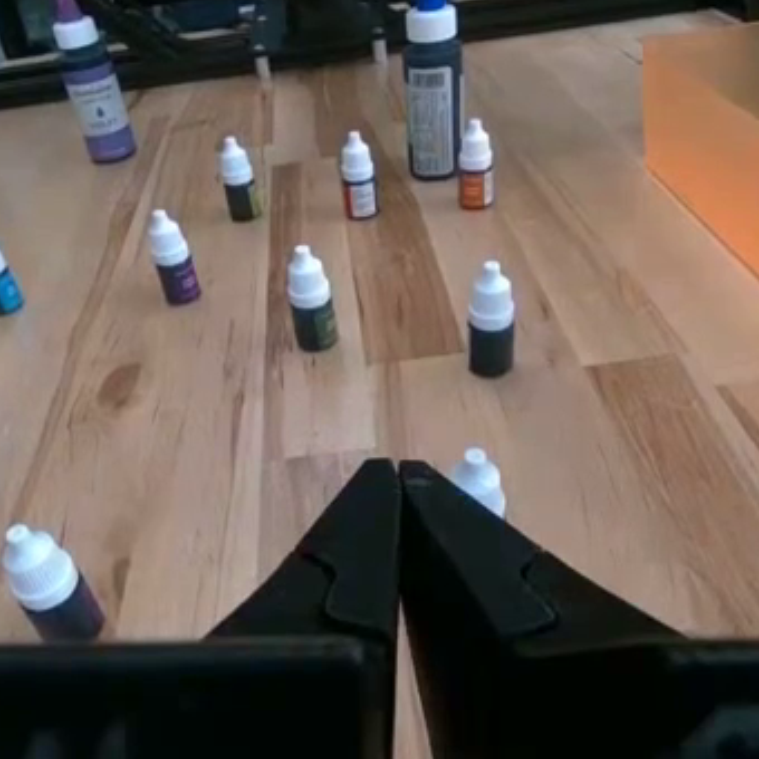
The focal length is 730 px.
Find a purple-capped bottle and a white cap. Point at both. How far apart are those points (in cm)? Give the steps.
Purple-capped bottle: at (90, 81), depth ≈ 50.7 cm
White cap: at (41, 570), depth ≈ 20.2 cm
Offset in the image plane ≈ 26.9 cm
Depth offset = 50.7 - 20.2 = 30.5 cm
Straight-line distance = √(offset in the image plane² + depth offset²) = √(26.9² + 30.5²) = 40.7 cm
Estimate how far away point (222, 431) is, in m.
0.293
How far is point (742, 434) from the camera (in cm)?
25.6
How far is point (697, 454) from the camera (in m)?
0.252
